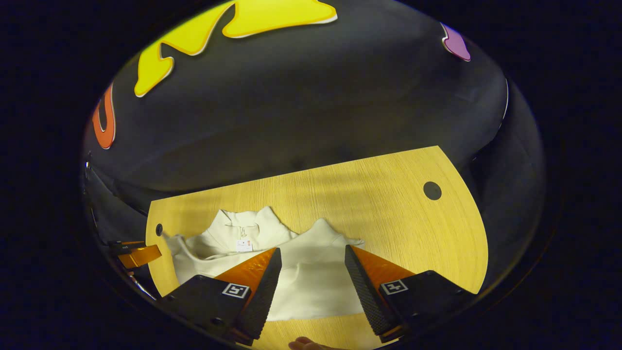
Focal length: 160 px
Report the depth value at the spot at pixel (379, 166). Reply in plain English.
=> From the viewpoint of this photo, the spot at pixel (379, 166) is 39.2 cm away.
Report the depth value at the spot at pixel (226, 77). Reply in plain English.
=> From the viewpoint of this photo, the spot at pixel (226, 77) is 16.2 cm away.
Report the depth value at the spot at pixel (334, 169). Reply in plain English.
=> From the viewpoint of this photo, the spot at pixel (334, 169) is 40.2 cm away.
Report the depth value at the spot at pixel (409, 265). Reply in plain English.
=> From the viewpoint of this photo, the spot at pixel (409, 265) is 22.4 cm away.
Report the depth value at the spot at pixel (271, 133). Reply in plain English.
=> From the viewpoint of this photo, the spot at pixel (271, 133) is 28.7 cm away.
